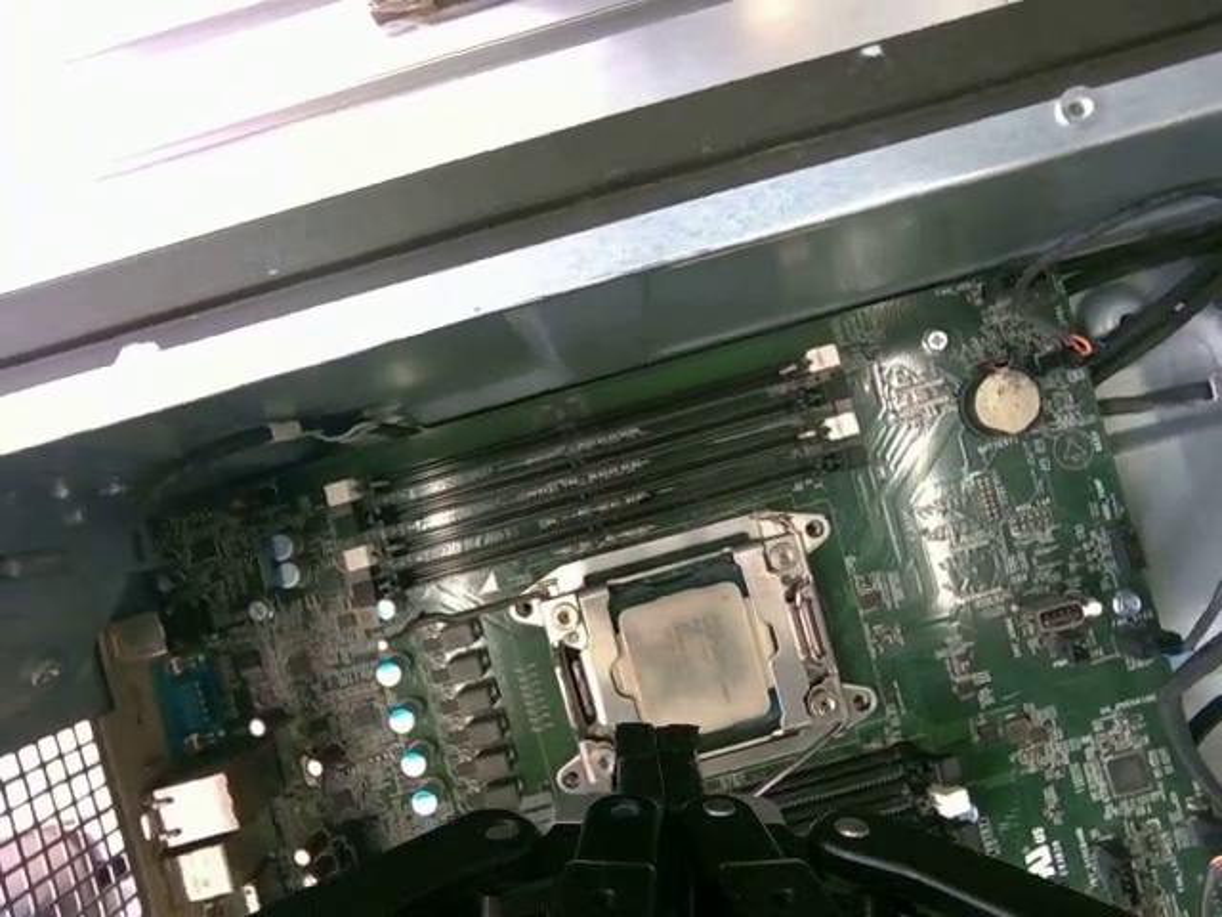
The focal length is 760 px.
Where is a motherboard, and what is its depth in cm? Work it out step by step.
Location: (833, 543)
Edge pixels: (167, 748), (1145, 586)
Span in pixels = √((1145 - 167)² + (748 - 586)²) = 991 px
True span ≈ 30.5 cm
Depth = focal length × true span / span in pixels = 760 × 30.5 / 991 = 23.4 cm
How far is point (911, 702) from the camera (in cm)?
23.5
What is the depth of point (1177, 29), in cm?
8.7
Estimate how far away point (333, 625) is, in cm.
24.0
